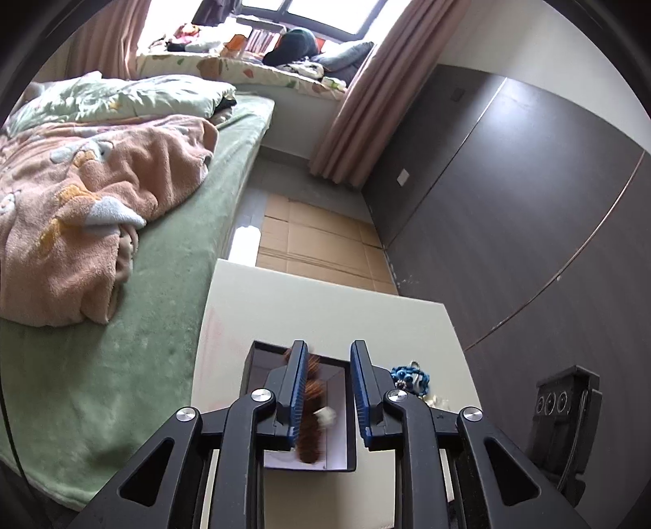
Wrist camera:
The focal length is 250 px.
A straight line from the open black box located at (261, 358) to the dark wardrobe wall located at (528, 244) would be 79.9 centimetres long.
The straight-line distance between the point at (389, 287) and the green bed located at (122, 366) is 112.9 centimetres.
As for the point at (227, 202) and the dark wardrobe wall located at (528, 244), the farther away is the dark wardrobe wall located at (528, 244).
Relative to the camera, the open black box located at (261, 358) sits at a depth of 22.8 centimetres.
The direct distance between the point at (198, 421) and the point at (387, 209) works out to 149.7 centimetres.
